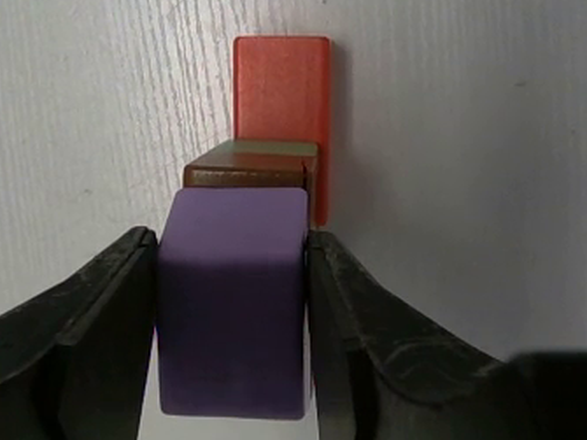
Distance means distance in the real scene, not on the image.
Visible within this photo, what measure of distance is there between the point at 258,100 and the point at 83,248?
0.311 feet

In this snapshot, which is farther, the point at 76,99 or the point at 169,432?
the point at 169,432

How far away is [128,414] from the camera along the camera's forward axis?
0.379 ft

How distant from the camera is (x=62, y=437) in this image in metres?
0.08

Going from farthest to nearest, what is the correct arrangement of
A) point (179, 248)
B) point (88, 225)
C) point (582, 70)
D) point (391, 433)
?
point (88, 225), point (582, 70), point (179, 248), point (391, 433)

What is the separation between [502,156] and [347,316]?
159 millimetres

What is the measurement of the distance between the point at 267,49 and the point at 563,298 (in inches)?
5.33

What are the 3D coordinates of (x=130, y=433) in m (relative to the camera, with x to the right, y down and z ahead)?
(-0.028, 0.036, 0.118)

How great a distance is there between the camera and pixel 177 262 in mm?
132

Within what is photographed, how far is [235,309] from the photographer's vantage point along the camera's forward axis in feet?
0.44

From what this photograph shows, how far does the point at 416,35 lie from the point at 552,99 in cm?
5.0

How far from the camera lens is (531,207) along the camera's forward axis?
9.50 inches

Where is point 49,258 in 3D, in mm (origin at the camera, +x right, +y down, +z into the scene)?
(-93, 15, 259)

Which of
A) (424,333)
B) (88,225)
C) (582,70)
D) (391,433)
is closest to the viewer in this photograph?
(391,433)

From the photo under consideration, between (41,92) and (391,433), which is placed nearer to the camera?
(391,433)

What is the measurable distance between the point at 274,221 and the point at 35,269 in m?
0.15

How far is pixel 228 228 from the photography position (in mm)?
141

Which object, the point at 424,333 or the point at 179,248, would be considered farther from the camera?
the point at 179,248

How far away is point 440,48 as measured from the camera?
0.760ft

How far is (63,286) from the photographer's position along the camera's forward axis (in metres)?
0.11

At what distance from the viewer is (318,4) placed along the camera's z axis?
231 mm

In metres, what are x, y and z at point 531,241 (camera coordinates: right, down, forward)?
(0.082, 0.007, 0.244)

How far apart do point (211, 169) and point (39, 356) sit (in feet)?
0.29
